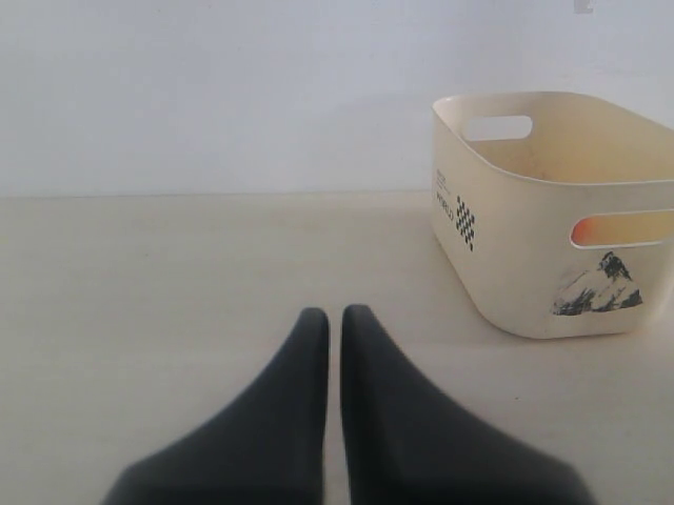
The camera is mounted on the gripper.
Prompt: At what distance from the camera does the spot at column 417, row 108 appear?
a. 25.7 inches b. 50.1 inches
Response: a

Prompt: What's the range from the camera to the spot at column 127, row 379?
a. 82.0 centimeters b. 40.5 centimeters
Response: b

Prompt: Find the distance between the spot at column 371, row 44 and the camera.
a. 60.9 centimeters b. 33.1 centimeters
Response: a

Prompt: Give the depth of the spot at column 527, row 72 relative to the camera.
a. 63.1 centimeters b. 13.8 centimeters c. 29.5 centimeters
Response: a

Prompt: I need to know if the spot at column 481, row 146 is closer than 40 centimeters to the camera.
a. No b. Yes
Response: a

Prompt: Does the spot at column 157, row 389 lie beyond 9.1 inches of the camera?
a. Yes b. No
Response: a

